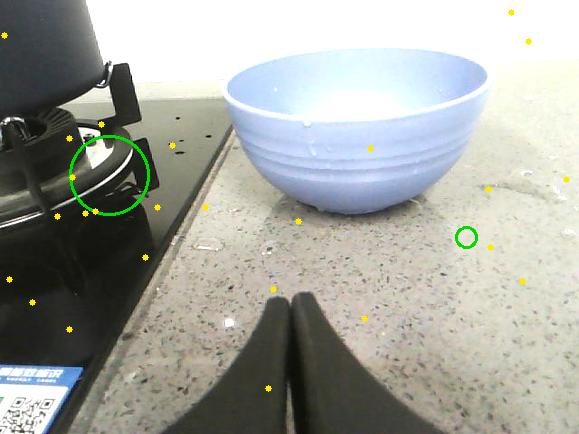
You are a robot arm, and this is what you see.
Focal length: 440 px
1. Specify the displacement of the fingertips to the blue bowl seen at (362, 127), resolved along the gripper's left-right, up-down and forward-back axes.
30 millimetres right, then 37 millimetres up, then 91 millimetres forward
